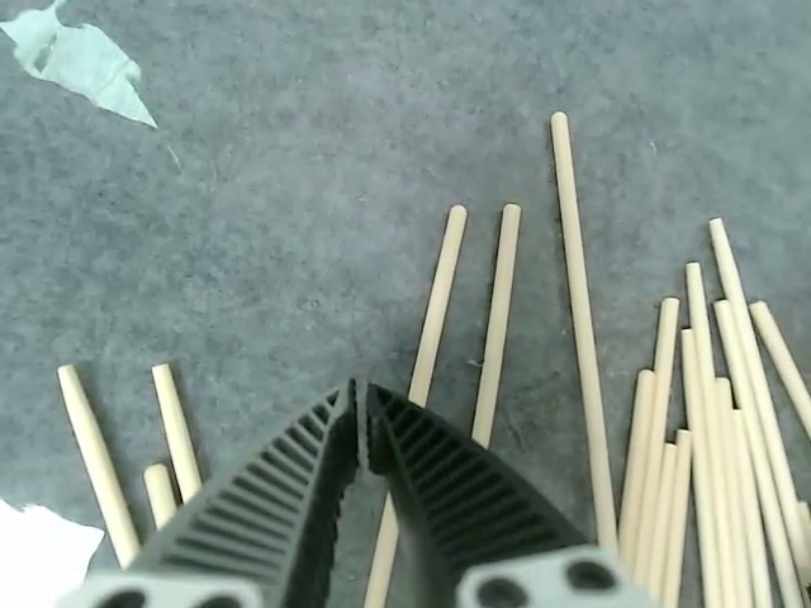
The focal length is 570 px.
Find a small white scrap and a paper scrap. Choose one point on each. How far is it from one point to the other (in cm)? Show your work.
Small white scrap: pixel (74, 57), depth ≈ 16.8 cm
Paper scrap: pixel (46, 550), depth ≈ 14.8 cm
Difference in the image plane ≈ 13.6 cm
Depth difference = 16.8 - 14.8 = 2.0 cm
Distance = √(difference in the image plane² + depth difference²) = √(13.6² + 2.0²) = 13.7 cm
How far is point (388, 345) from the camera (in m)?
0.18
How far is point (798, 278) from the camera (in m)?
0.22
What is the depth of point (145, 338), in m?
0.16
